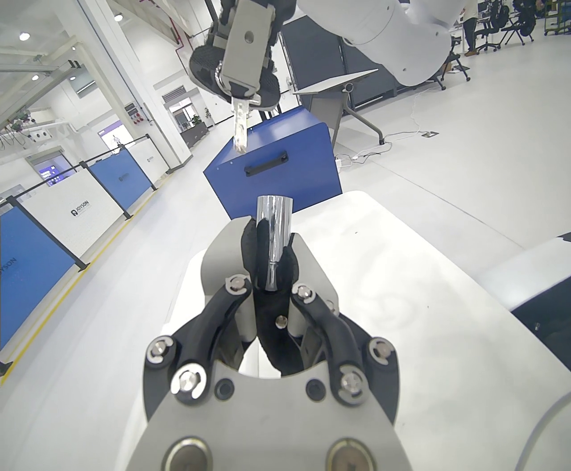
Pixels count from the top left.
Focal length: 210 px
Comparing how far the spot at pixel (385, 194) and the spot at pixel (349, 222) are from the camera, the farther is the spot at pixel (385, 194).
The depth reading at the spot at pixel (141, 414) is 0.32 m.
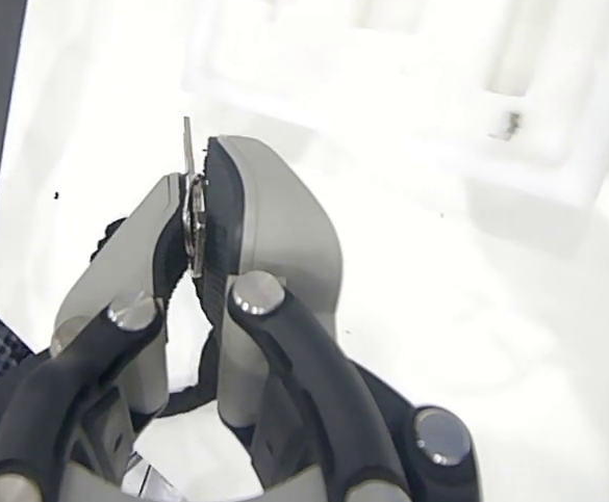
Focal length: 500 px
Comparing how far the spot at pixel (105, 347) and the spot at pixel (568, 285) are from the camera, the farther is the spot at pixel (568, 285).
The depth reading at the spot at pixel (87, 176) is 0.54 m.
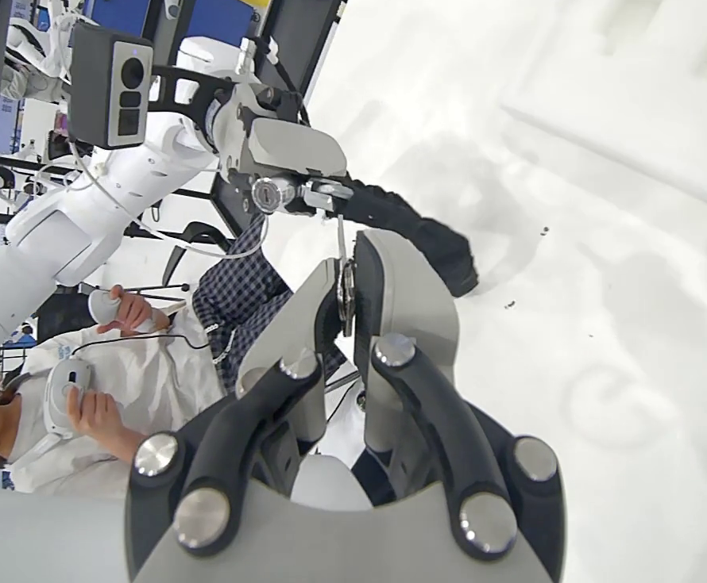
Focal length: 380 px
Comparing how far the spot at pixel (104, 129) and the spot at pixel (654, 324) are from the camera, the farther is the spot at pixel (654, 324).
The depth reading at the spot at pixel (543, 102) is 0.33 m.
